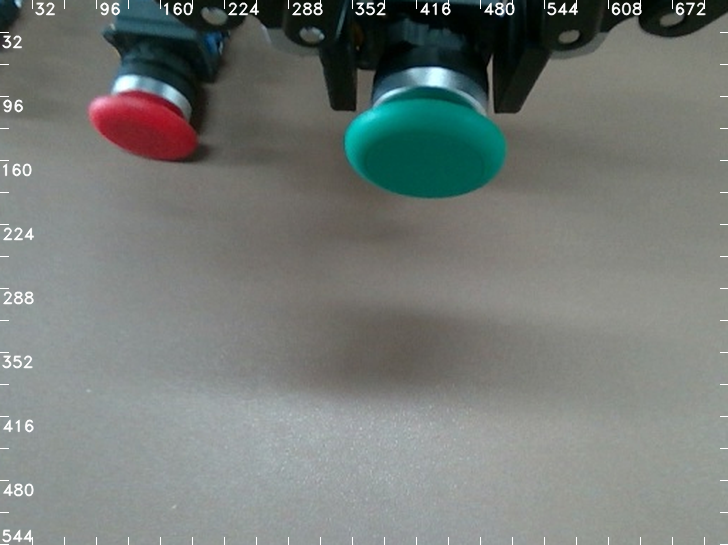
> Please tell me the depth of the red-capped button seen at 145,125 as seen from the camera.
8.1 inches
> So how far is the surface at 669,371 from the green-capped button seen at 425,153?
5.9 inches
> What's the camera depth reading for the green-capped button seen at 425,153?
5.2 inches
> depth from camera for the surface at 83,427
8.1 inches
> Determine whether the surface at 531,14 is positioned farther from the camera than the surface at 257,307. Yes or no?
no
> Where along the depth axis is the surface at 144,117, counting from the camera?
8.0 inches
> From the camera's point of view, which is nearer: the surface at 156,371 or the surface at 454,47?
the surface at 454,47
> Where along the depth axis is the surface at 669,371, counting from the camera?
8.3 inches
